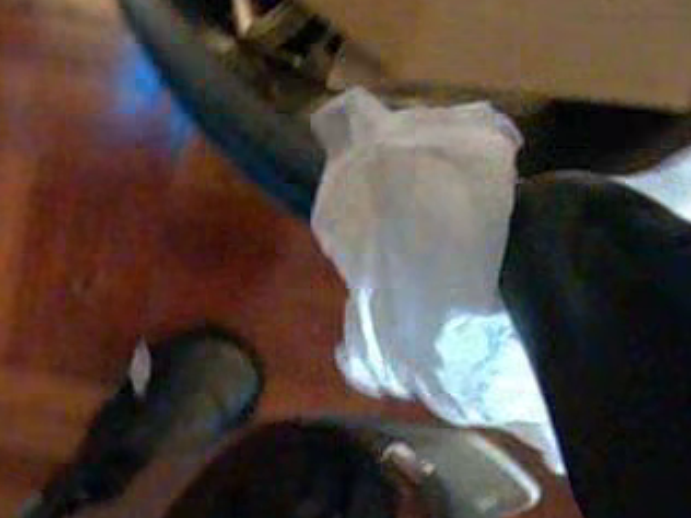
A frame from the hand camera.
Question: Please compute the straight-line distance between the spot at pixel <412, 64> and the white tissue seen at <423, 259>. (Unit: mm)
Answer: 212 mm

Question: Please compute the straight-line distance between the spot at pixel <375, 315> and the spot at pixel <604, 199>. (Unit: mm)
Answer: 38 mm

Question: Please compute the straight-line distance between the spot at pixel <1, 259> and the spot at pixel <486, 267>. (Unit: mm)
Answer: 500 mm

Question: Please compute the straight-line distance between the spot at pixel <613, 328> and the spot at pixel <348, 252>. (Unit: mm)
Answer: 42 mm

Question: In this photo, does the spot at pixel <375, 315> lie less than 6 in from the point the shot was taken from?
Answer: yes

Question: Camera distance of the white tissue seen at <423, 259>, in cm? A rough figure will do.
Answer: 11 cm

